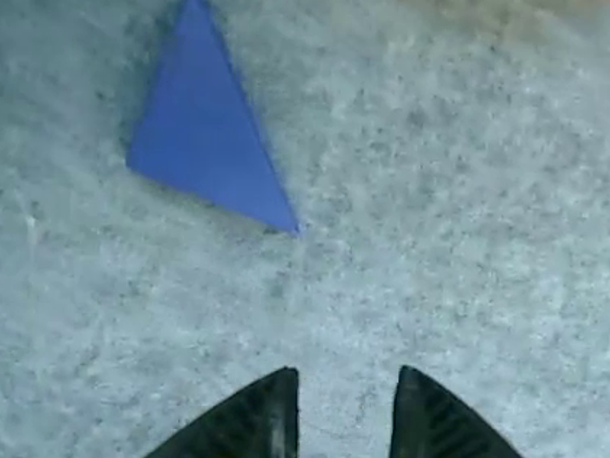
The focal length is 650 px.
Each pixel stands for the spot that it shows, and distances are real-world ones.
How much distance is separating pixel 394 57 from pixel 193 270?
3.22 inches

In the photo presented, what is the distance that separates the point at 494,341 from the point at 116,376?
0.368 feet

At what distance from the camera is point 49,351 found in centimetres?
18.9

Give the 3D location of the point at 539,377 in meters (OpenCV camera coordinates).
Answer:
(0.072, 0.046, 0.196)

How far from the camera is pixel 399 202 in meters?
0.19

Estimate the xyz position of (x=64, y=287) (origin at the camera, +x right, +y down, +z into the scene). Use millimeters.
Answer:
(-67, 17, 187)

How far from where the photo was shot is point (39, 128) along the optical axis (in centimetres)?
18.1

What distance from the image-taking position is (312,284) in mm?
190

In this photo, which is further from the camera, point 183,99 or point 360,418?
point 360,418

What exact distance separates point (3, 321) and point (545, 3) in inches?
6.87

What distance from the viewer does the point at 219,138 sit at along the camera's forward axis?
0.17 m

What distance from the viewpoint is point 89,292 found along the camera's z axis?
18.7cm

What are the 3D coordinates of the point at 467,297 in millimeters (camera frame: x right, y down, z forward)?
(49, 21, 192)

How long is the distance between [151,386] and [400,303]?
7.7cm

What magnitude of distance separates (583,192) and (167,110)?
0.393 feet

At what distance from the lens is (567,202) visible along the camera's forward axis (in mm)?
190

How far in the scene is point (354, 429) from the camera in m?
0.20

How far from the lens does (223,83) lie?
0.566ft

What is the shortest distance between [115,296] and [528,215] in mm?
121
